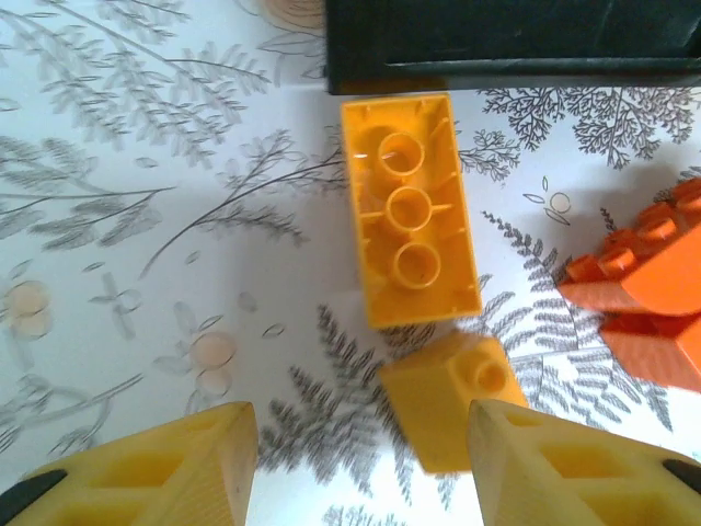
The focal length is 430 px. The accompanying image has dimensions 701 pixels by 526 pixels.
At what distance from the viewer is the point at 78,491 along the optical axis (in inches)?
2.31

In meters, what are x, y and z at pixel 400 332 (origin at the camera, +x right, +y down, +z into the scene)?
(0.015, 0.022, 0.139)

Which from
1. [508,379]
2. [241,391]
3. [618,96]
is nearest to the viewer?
[508,379]

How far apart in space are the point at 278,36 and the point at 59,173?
83 millimetres

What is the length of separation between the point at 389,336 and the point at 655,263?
0.078 metres

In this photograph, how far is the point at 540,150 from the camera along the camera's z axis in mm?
148

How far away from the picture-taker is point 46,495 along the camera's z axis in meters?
0.058

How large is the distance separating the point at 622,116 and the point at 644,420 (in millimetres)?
107

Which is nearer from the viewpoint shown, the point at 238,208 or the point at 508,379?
the point at 508,379

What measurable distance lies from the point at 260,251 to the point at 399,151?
5.3cm

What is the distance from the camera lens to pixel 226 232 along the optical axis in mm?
136

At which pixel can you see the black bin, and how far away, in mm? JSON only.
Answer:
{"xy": [515, 45], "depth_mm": 112}

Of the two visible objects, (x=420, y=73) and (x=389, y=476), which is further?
(x=389, y=476)

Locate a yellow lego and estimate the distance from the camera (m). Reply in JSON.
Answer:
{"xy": [408, 255], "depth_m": 0.121}

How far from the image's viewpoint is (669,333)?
0.384 feet

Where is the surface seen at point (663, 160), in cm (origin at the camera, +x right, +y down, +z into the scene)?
(11.2, -3.7, 15.2)

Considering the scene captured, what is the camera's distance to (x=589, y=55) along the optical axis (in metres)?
0.116

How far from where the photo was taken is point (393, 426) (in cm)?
13.6

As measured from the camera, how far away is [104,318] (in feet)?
0.427
